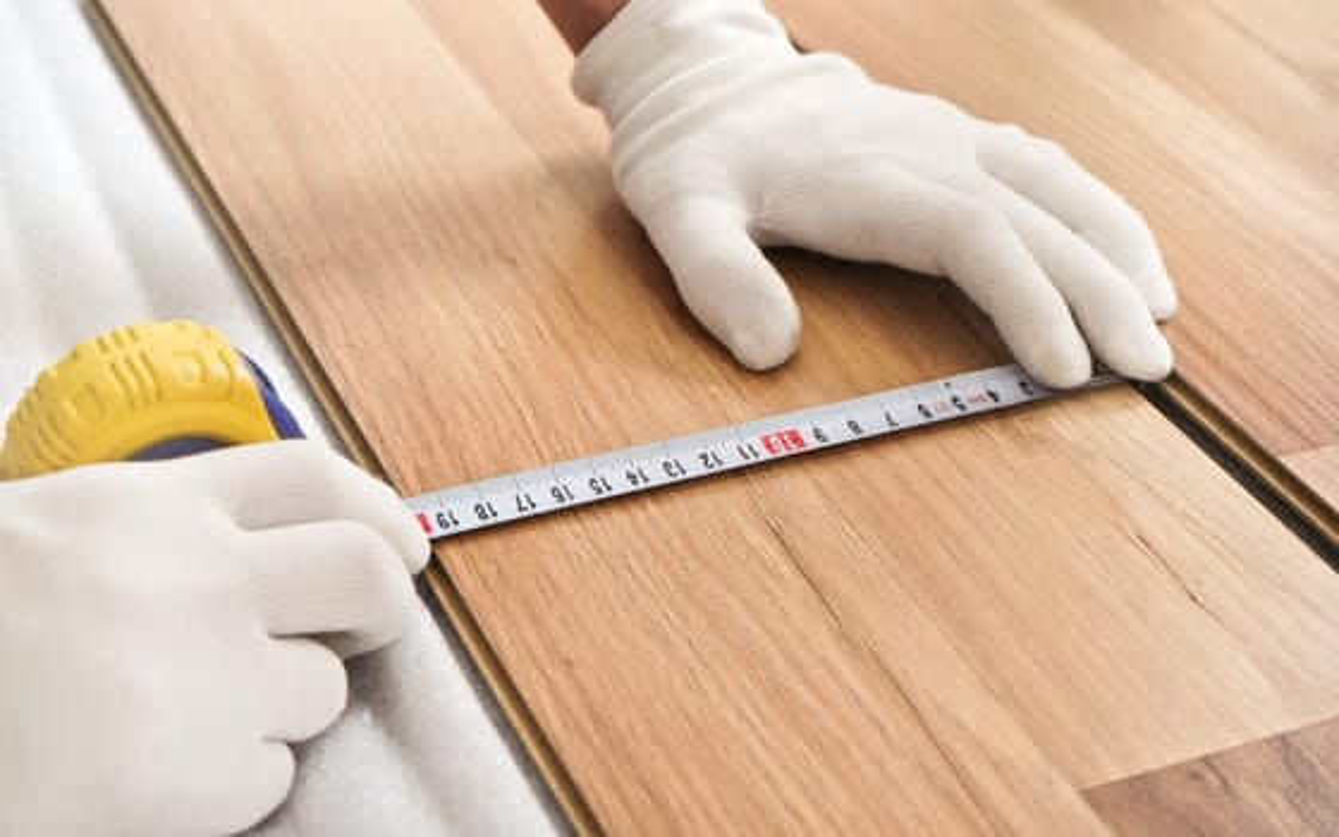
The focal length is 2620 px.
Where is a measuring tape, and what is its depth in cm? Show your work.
Position in the image: (720, 450)
Edge pixels: (419, 515), (1115, 379)
Span in the image = √((1115 − 419)² + (515 − 379)²) = 709 px
Actual span ≈ 18.5 cm
Depth = focal length × actual span / span in the image = 2620 × 18.5 / 709 = 68.4 cm
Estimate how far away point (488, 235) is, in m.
0.763
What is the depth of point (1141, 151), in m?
0.823
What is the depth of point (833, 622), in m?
0.638
